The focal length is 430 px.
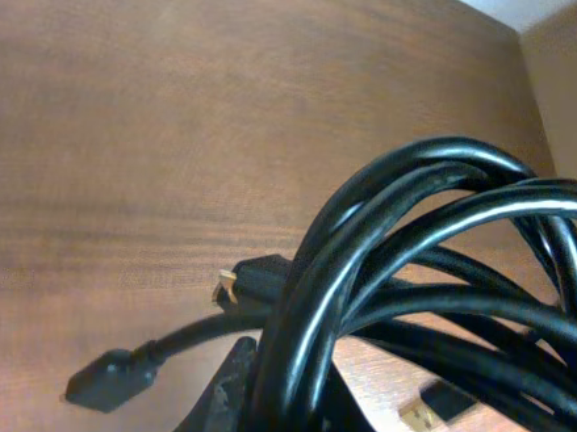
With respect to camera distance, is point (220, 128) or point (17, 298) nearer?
point (17, 298)

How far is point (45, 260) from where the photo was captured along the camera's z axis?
277 mm

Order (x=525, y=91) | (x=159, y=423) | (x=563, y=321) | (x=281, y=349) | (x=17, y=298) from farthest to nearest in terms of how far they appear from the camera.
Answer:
1. (x=525, y=91)
2. (x=159, y=423)
3. (x=17, y=298)
4. (x=563, y=321)
5. (x=281, y=349)

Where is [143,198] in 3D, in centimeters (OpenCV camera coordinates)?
(-11.0, -1.3, 32.4)

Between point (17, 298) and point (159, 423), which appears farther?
point (159, 423)

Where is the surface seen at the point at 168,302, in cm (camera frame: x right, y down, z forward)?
(-8.9, 6.4, 31.7)

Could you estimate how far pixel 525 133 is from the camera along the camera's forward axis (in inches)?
28.82

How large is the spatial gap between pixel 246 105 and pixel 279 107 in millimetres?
38

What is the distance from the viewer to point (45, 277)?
10.81 inches

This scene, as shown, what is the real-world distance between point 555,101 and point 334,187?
58.2 centimetres

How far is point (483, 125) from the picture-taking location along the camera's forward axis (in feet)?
2.14

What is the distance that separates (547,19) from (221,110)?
0.71m

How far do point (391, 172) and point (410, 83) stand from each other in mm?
523

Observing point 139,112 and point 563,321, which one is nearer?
point 563,321

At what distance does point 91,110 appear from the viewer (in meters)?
0.32

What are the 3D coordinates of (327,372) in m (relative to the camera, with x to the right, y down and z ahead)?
(0.007, 0.027, 0.075)

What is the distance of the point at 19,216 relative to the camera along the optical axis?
27.5 cm

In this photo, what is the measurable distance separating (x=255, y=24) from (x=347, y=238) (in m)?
0.41

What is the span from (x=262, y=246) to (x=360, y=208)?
0.29 metres

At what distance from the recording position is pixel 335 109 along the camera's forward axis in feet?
1.55

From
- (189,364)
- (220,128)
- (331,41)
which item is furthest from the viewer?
(331,41)

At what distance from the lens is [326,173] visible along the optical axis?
0.44 meters

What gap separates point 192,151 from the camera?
1.174 feet
